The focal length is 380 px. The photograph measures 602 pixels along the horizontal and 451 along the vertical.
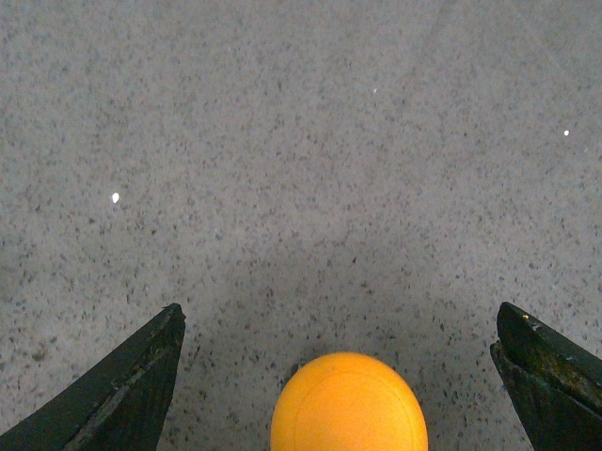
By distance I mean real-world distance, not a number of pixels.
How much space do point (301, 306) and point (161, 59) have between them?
7.59 inches

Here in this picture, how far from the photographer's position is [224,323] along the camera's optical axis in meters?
0.168

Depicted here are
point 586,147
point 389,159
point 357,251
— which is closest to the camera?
point 357,251

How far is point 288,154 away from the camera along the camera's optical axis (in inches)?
8.69

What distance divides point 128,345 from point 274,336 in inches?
3.68

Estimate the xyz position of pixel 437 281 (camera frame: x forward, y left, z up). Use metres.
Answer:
(0.190, -0.069, -0.026)

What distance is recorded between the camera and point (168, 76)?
243 mm

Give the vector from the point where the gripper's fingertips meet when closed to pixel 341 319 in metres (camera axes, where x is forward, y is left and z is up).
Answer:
(0.073, -0.010, -0.020)

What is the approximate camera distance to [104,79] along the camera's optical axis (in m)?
0.235

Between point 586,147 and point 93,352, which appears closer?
point 93,352

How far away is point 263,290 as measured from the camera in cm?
17.8

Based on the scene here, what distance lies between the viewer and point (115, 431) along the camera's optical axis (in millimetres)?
69

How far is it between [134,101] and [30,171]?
0.232 ft

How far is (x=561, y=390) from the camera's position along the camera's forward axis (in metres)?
0.077

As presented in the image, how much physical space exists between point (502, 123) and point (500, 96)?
0.097ft

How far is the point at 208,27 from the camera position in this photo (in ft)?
0.897

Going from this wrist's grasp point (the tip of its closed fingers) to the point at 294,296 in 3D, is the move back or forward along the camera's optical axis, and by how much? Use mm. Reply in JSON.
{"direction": "forward", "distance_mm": 76}

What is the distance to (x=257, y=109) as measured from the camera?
0.776 ft

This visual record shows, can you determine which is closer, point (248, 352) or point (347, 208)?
point (248, 352)

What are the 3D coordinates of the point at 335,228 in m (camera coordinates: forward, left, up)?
(0.199, -0.018, 0.001)

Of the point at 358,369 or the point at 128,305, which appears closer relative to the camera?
the point at 358,369

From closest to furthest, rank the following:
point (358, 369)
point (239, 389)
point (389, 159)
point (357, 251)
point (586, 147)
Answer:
point (358, 369) < point (239, 389) < point (357, 251) < point (389, 159) < point (586, 147)

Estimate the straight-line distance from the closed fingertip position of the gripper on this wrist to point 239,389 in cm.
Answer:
7.8

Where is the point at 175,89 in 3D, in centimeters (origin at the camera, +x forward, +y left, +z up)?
(23.8, 8.0, 9.0)

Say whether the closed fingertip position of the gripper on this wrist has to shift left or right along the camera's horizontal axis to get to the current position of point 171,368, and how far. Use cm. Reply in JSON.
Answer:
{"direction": "left", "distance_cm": 4.0}

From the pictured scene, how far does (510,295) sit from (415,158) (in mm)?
94

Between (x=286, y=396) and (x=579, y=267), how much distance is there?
19.3 cm
